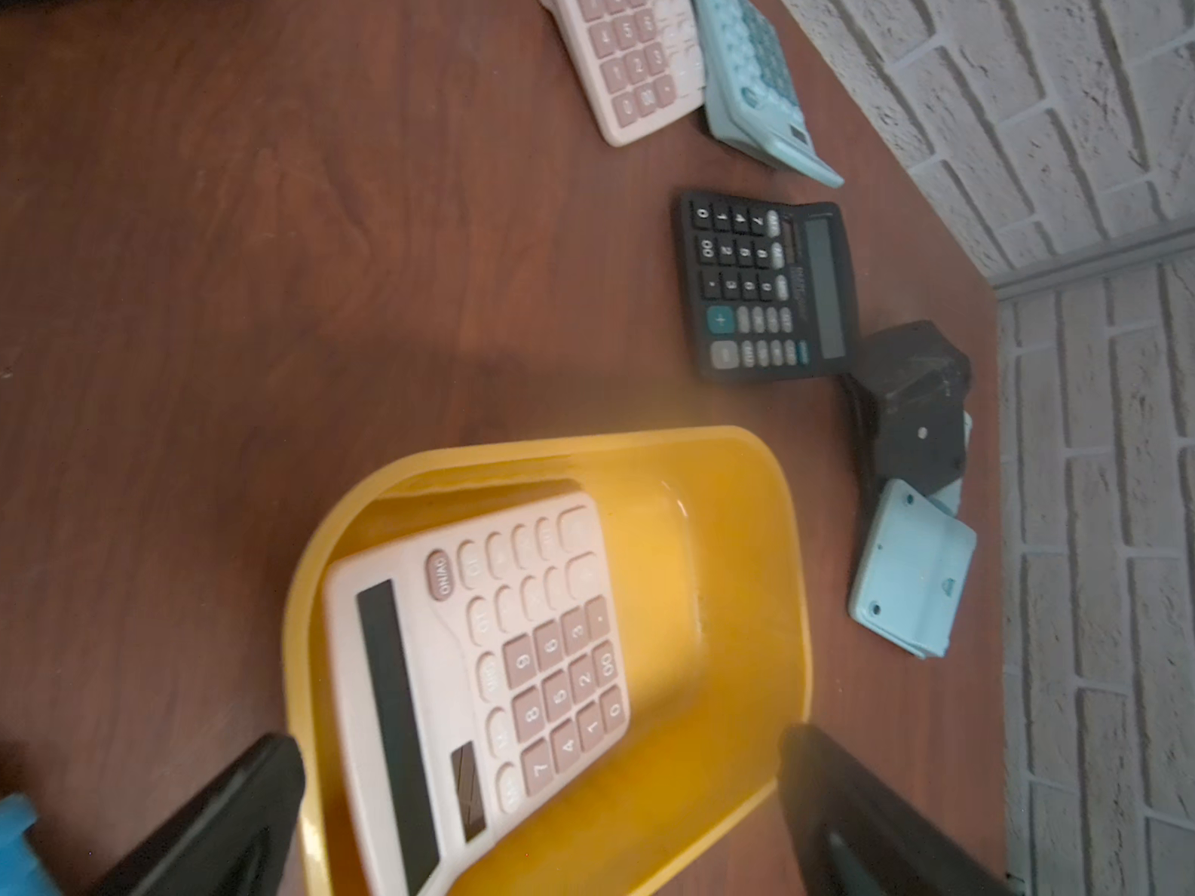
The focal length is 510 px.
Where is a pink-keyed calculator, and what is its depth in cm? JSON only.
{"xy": [628, 33], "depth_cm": 29.0}
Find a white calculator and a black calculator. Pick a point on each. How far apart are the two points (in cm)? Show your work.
White calculator: at (482, 702), depth ≈ 19.6 cm
Black calculator: at (769, 294), depth ≈ 34.7 cm
Offset in the image plane ≈ 26.3 cm
Depth offset = 34.7 − 19.6 = 15.1 cm
Straight-line distance = √(offset in the image plane² + depth offset²) = √(26.3² + 15.1²) = 30.3 cm
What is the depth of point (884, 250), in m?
0.524
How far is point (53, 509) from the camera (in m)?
0.154
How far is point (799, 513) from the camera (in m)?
0.394
